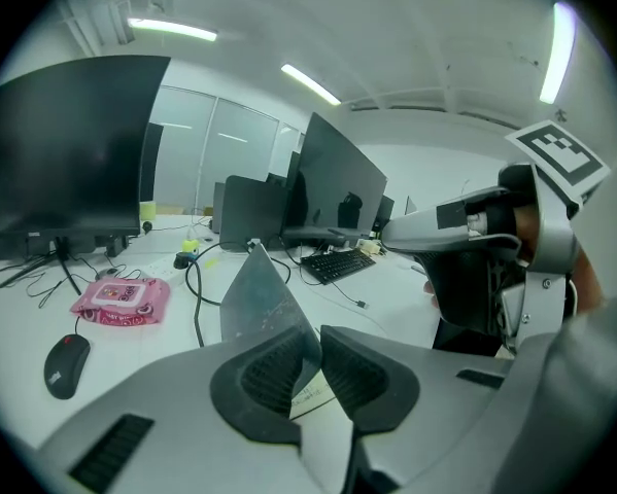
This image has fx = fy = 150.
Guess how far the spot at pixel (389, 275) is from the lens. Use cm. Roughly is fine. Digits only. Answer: 68
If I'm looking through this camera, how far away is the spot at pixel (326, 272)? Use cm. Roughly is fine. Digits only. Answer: 50
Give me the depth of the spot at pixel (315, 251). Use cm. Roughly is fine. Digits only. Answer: 66
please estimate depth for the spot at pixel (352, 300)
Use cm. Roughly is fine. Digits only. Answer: 42
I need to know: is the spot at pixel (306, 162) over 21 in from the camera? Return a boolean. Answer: false
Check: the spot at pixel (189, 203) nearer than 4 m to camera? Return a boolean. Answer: true
